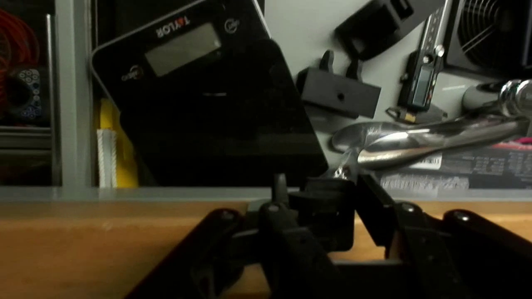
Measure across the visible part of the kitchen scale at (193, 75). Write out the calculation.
Actual size: about 15.0 cm
Edges: (134, 146), (290, 73)
Size in pixels = sqrt((290 - 134)^2 + (146 - 73)^2) = 172 px
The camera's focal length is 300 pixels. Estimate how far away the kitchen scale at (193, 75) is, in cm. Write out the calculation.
Distance from the camera = focal length * actual size / size in pixels = 300 * 15.0 / 172 = 26.2 cm
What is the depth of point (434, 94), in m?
0.35
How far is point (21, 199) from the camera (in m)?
0.18
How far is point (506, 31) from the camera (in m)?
0.34
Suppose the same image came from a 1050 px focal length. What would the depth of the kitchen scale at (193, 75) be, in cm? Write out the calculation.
Distance from the camera = focal length * actual size / size in pixels = 1050 * 15.0 / 172 = 91.6 cm
